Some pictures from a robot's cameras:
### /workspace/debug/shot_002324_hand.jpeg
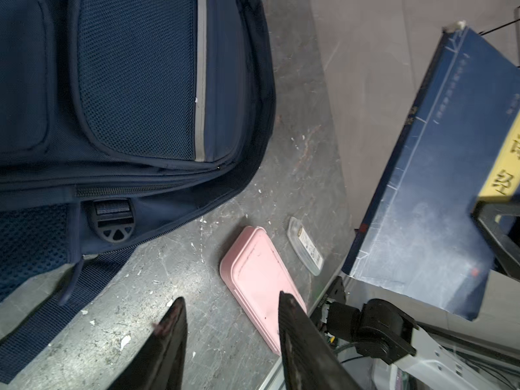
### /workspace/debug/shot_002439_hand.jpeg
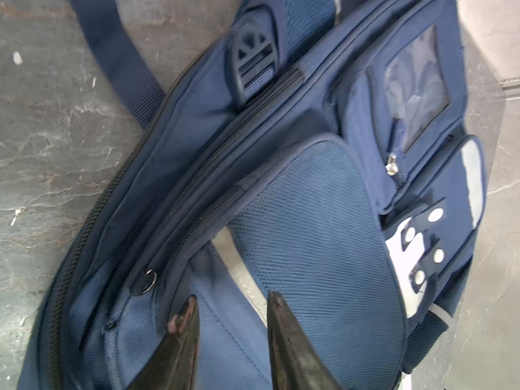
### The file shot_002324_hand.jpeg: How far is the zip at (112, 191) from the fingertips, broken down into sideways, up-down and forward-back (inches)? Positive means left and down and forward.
[3.7, -0.3, 3.6]

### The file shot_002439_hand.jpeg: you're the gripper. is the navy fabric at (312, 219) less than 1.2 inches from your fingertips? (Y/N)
N

